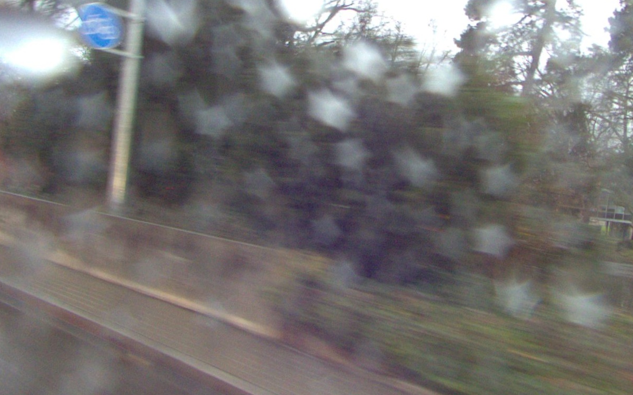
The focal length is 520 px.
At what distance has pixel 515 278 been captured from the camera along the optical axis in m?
8.48

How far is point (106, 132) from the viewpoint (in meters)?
9.64

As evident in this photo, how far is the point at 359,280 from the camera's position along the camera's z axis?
5940 mm

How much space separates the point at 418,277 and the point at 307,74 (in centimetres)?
262

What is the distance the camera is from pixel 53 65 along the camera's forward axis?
11065mm

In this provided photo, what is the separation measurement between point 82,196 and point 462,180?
771 cm

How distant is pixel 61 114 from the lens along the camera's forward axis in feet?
38.4

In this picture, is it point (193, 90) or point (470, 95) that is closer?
point (470, 95)

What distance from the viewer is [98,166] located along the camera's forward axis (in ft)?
32.7

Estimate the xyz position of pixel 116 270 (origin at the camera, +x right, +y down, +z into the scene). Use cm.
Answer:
(-248, 87, 657)

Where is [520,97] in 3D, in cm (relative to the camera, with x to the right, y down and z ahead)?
(251, -118, 628)

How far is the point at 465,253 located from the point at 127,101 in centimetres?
527

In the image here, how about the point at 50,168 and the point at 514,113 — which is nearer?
the point at 514,113

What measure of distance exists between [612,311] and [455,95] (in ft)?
10.7

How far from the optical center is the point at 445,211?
5699mm

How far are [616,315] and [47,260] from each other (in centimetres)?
777

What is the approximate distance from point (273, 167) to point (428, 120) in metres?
1.98

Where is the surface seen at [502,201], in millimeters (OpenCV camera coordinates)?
(2182, 51, 5953)

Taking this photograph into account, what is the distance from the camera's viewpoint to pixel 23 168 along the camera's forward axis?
11618mm

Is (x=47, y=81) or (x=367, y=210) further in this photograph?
(x=47, y=81)

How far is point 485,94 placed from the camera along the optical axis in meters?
6.13

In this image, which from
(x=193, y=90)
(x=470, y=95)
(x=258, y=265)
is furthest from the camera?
(x=193, y=90)

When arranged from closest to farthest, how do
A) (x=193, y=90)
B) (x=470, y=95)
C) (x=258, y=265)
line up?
1. (x=258, y=265)
2. (x=470, y=95)
3. (x=193, y=90)
